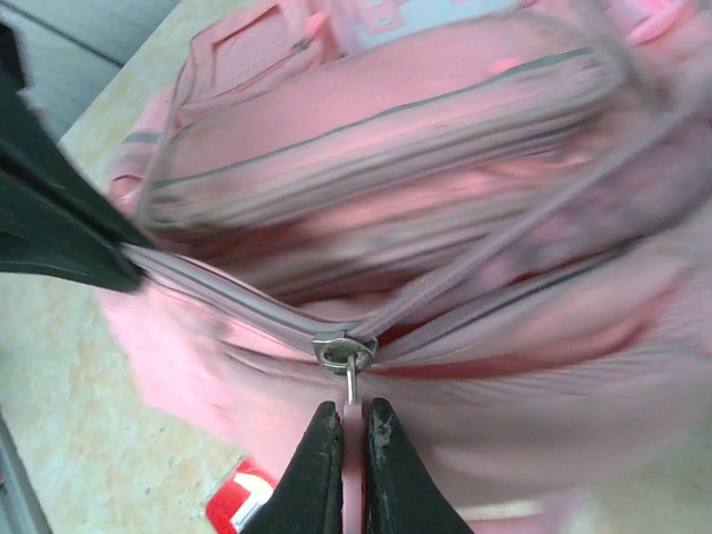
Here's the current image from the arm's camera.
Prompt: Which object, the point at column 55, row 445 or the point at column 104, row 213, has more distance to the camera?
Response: The point at column 55, row 445.

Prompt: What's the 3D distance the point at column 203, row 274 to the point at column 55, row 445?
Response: 307 millimetres.

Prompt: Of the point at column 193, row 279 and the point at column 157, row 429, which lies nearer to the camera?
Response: The point at column 193, row 279.

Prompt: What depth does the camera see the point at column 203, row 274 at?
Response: 138 millimetres.

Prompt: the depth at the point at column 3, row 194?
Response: 117 millimetres.

